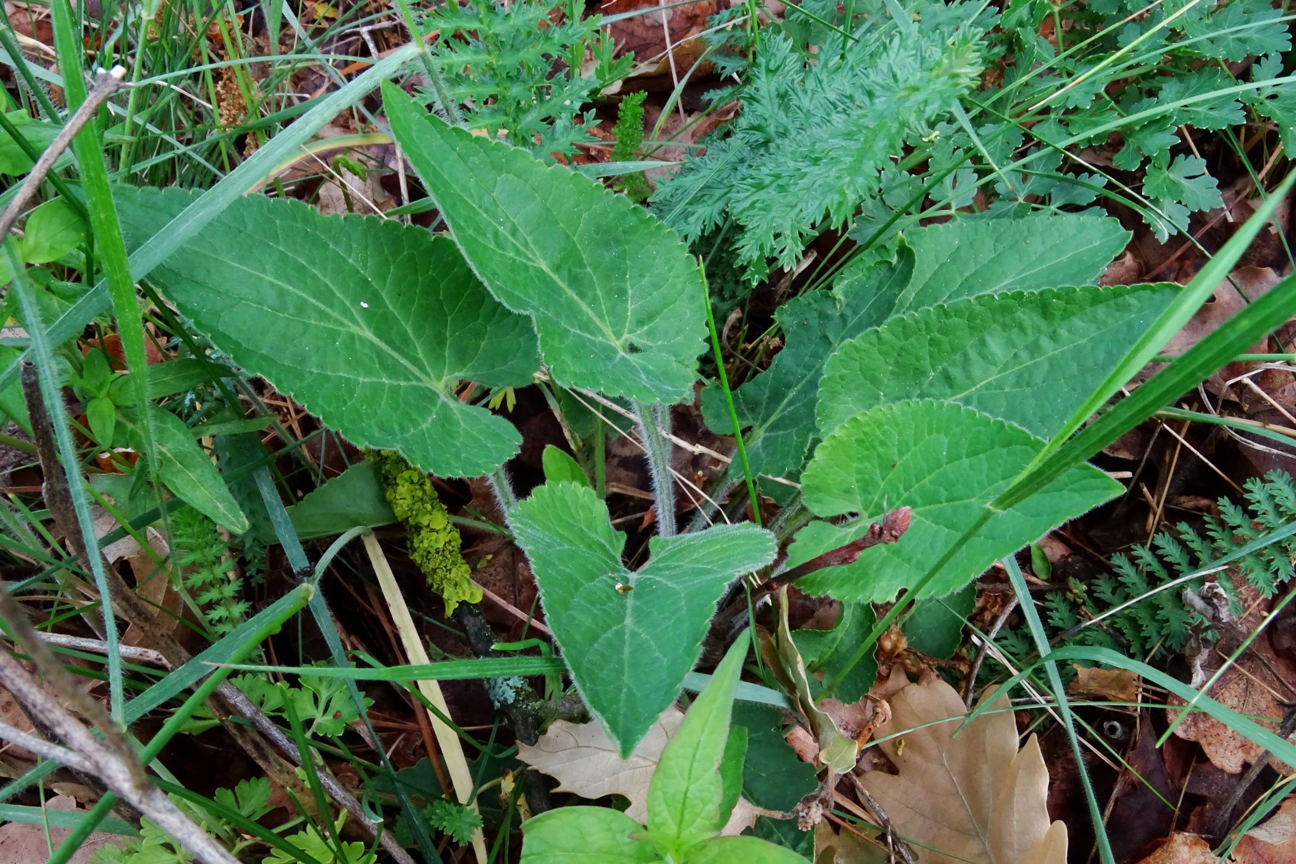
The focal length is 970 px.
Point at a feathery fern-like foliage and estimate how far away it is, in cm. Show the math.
Pixel: (208, 569)
Endpoints: (182, 509), (234, 627)
Apparent size = √((234 − 182)² + (627 − 509)²) = 129 px
Actual size ≈ 2.1 cm
Distance from the camera = focal length × actual size / apparent size = 970 × 2.1 / 129 = 15.8 cm
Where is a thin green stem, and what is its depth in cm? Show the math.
Pixel: (728, 398)
Endpoints: (697, 261), (760, 523)
Apparent size = √((760 − 697)² + (523 − 261)²) = 269 px
Actual size ≈ 4.1 cm
Distance from the camera = focal length × actual size / apparent size = 970 × 4.1 / 269 = 14.8 cm
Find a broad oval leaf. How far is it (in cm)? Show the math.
Pixel: (347, 321)
Endpoints: (114, 196), (518, 438)
Apparent size = √((518 − 114)² + (438 − 196)²) = 471 px
Actual size ≈ 7.4 cm
Distance from the camera = focal length × actual size / apparent size = 970 × 7.4 / 471 = 15.2 cm
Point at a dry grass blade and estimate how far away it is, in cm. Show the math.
Pixel: (426, 686)
Endpoints: (370, 531), (486, 860)
Apparent size = √((486 − 370)² + (860 − 531)²) = 349 px
Actual size ≈ 6.4 cm
Distance from the camera = focal length × actual size / apparent size = 970 × 6.4 / 349 = 17.8 cm
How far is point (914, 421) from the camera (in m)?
0.141
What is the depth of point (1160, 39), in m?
0.191
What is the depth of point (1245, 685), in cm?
18.7
